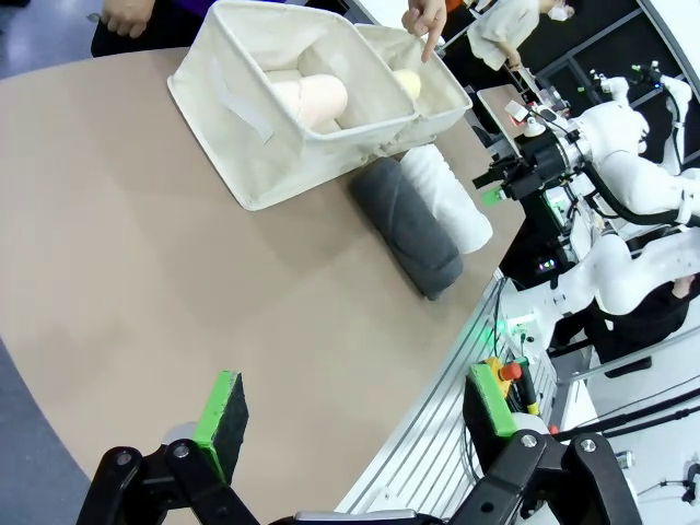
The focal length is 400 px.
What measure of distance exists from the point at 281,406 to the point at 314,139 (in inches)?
10.38

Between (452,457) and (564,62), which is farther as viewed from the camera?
(564,62)

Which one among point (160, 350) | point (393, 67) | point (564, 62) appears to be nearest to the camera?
point (160, 350)

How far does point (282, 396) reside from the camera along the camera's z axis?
38.2 cm

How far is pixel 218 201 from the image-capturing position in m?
0.425

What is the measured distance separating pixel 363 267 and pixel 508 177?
293mm

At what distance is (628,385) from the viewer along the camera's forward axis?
2225mm

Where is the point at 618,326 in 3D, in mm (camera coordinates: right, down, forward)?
(1616, 345, 1988)

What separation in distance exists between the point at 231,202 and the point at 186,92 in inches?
6.03

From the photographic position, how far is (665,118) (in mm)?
2853

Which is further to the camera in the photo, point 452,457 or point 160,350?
point 452,457

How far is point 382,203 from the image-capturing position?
55.0cm

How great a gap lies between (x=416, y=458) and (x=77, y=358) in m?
0.585

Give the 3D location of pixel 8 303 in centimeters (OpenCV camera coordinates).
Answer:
(-28.3, 2.9, 24.0)

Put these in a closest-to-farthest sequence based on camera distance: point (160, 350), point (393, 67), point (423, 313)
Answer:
point (160, 350) < point (423, 313) < point (393, 67)

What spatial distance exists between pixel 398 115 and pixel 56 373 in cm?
55.5

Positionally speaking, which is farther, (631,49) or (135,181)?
(631,49)

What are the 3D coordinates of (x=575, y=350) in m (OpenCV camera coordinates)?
(1.637, 0.589, 2.511)

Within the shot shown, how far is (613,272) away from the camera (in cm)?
80.7

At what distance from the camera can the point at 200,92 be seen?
1.352 feet

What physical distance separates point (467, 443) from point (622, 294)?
1.660ft

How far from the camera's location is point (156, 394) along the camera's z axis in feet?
0.993

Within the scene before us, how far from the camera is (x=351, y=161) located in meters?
0.552
